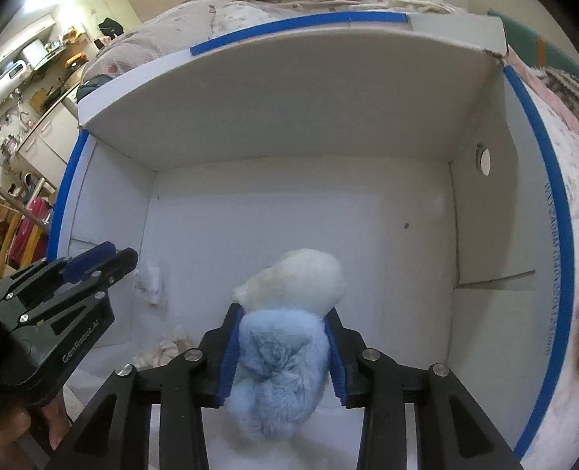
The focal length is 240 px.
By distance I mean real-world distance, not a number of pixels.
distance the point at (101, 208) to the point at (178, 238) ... 9.2 cm
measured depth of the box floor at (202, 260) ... 20.8 cm
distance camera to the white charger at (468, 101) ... Not found
